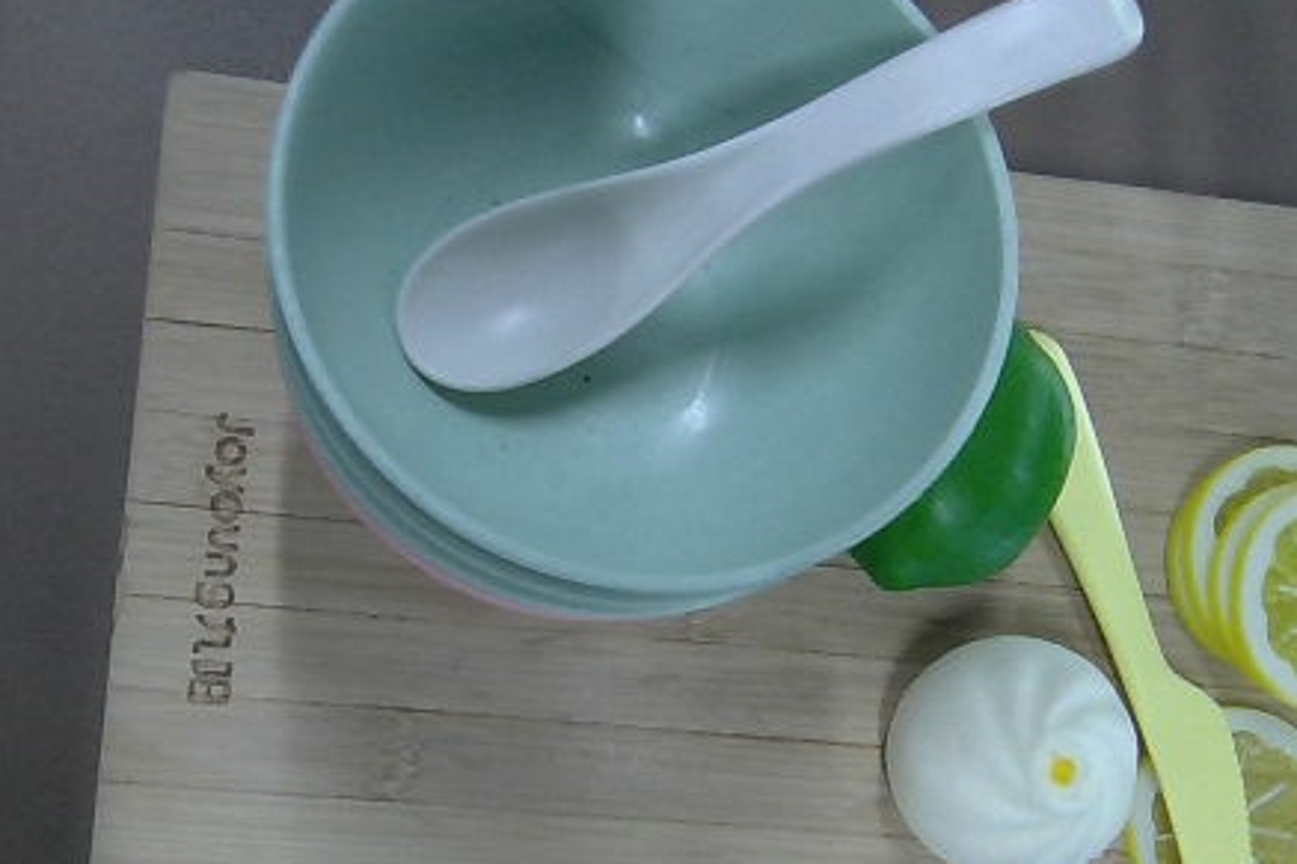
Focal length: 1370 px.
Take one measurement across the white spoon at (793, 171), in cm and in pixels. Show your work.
Real span ≈ 14.9 cm
Edges: (406, 344), (1141, 17)
Apparent span = sqrt((1141 - 406)^2 + (344 - 17)^2) = 804 px
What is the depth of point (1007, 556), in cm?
32.2
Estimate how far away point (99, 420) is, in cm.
34.3
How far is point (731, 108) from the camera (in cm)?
29.4
